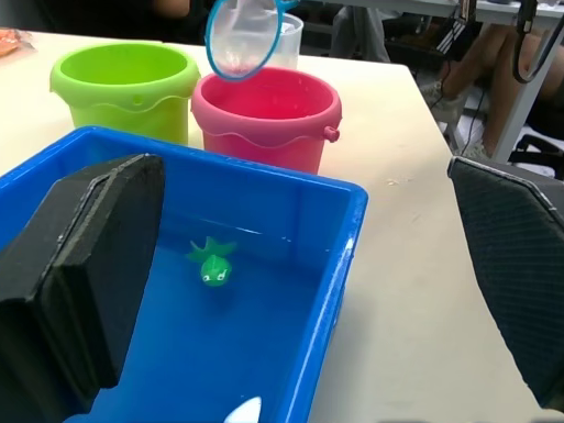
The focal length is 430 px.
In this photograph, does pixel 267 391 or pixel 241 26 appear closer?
pixel 267 391

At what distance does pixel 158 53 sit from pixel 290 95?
12.7 centimetres

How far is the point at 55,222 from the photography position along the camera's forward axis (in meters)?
0.06

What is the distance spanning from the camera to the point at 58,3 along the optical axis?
0.84m

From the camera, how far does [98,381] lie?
0.229 feet

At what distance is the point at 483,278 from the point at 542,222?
2.4 cm

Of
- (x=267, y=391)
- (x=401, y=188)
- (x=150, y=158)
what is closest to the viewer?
(x=150, y=158)

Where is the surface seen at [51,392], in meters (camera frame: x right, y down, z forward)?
(-0.034, 0.026, 0.063)

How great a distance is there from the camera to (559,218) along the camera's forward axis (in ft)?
0.21

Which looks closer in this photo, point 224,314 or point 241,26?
point 224,314

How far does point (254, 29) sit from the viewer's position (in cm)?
32.1

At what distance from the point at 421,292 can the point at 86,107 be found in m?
0.27

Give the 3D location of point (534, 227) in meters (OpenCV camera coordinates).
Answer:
(0.041, 0.003, 0.069)

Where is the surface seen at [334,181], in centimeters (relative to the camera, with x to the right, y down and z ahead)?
(3.0, -1.7, 24.5)

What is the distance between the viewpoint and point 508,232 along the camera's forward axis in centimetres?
7.7

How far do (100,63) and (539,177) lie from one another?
0.38 metres

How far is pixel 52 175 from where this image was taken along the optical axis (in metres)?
0.26

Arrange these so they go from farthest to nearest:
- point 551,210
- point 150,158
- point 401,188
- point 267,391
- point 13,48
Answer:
point 13,48 > point 401,188 > point 267,391 > point 150,158 > point 551,210

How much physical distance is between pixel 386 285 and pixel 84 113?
25.2 centimetres

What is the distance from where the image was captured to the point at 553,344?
2.63 inches

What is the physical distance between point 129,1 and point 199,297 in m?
0.82

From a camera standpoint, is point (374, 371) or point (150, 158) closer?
point (150, 158)

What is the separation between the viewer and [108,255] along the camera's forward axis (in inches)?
2.56
